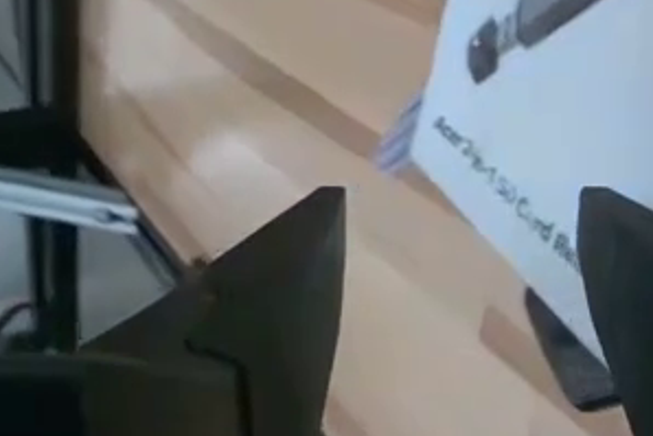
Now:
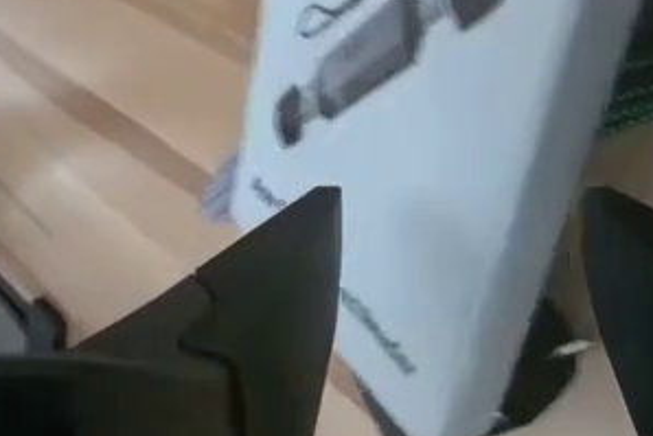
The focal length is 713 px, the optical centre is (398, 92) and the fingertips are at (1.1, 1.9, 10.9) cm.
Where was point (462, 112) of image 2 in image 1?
out of view
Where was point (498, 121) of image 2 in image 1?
out of view
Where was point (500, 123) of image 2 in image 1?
out of view
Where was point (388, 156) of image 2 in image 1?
[590, 85]
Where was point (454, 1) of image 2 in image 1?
out of view
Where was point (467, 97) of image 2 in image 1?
out of view
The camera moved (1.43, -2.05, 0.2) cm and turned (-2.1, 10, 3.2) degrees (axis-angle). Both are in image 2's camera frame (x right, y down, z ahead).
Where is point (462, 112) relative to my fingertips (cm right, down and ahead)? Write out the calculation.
Same point in image 1: out of view, so can't triangulate
Estimated depth ≈ 11.4 cm
Right of the camera = (x - centre x) × depth / focal length = (462 - 398) × 11.4 / 713 = 1.0 cm
Down from the camera = (y - centre y) × depth / focal length = (112 - 92) × 11.4 / 713 = 0.3 cm
Offset = (right, down, depth) - fingertips = (1.0, 0.3, 11.4) - (1.1, 1.9, 10.9) = (-0.1, -1.6, 0.5) cm
Is that point where the fingertips would close? maybe
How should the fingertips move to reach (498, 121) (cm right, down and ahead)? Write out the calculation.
Same point in image 1: out of view, so can't triangulate
Estimated depth ≈ 10.9 cm
Right of the camera = (x - centre x) × depth / focal length = (498 - 398) × 10.9 / 713 = 1.5 cm
Down from the camera = (y - centre y) × depth / focal length = (121 - 92) × 10.9 / 713 = 0.4 cm
Offset = (right, down, depth) - fingertips = (1.5, 0.4, 10.9) - (1.1, 1.9, 10.9) = (0.4, -1.5, 0.0) cm
Is that point where the fingertips would close? maybe
